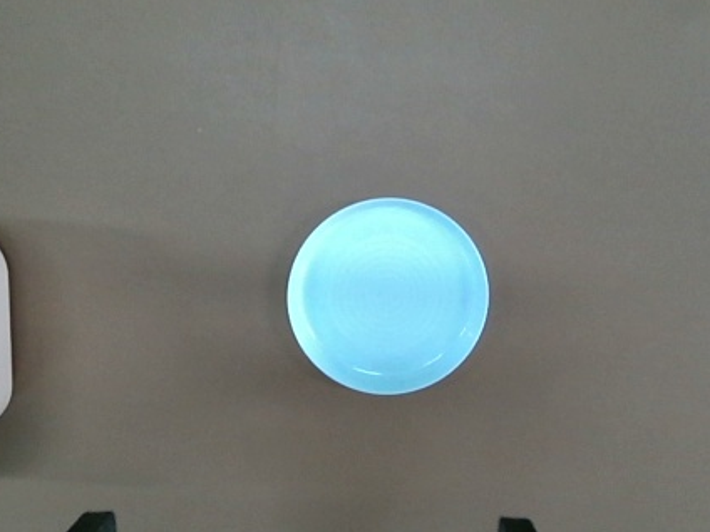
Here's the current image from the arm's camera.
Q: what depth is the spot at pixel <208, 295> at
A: 60.8 cm
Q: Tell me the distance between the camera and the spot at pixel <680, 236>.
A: 60.2 cm
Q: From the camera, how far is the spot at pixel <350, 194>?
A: 59.3 cm
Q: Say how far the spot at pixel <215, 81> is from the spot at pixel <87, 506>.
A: 43.8 cm
